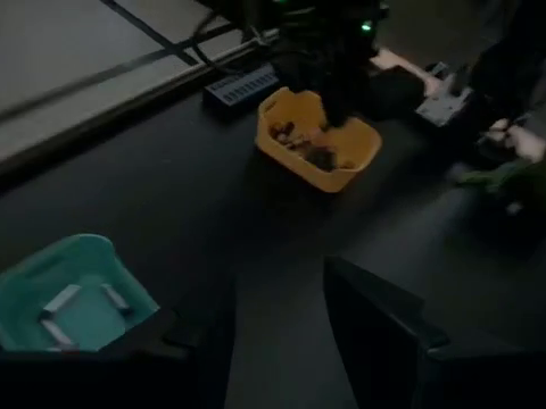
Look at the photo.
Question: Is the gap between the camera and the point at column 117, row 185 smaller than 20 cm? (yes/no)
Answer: no

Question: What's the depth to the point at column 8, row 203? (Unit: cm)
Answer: 37.4 cm

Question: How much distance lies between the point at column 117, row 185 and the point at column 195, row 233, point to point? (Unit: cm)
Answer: 11.1 cm

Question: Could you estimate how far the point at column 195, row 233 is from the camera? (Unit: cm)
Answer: 41.5 cm

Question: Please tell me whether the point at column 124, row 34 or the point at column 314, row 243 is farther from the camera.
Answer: the point at column 124, row 34

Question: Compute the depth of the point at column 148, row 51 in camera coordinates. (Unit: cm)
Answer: 201.6 cm

